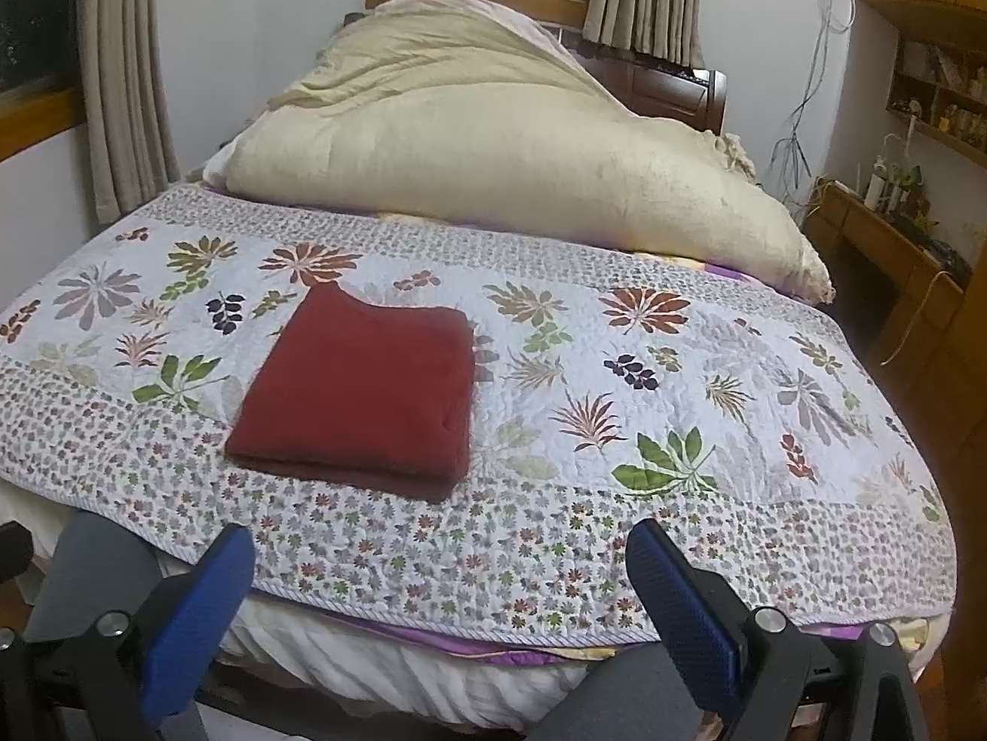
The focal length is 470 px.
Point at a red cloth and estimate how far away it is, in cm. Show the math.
Location: (362, 397)
Edge pixels: (260, 371), (471, 408)
Span in the image = √((471 - 260)² + (408 - 371)²) = 214 px
Real span ≈ 24.5 cm
Depth = focal length × real span / span in the image = 470 × 24.5 / 214 = 53.8 cm
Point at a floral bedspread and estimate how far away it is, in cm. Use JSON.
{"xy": [638, 386], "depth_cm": 58.2}
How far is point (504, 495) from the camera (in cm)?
45.3
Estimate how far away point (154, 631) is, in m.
0.07
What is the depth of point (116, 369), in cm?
51.5
